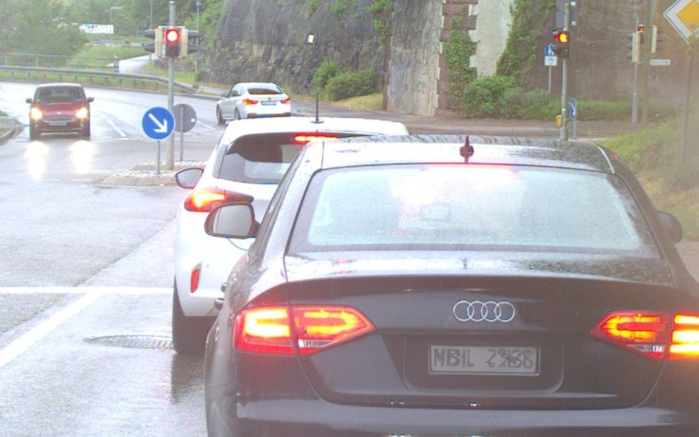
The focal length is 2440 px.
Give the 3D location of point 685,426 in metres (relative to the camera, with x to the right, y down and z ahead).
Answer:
(1.03, 0.63, 7.46)

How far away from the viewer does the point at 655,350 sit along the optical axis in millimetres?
7504

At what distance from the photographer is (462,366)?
7.43 m

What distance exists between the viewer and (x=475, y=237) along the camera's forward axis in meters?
7.53

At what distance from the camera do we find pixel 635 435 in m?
7.41

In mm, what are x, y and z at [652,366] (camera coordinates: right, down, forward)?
(923, 449, 7435)

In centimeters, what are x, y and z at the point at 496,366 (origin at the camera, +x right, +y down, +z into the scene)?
(45, 45, 743)

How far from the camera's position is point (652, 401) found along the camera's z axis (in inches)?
292

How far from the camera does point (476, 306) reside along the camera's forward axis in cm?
745

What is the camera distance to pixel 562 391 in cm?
744

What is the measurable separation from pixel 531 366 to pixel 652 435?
423 millimetres

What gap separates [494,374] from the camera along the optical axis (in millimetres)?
7433

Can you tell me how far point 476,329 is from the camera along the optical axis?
7.45 meters
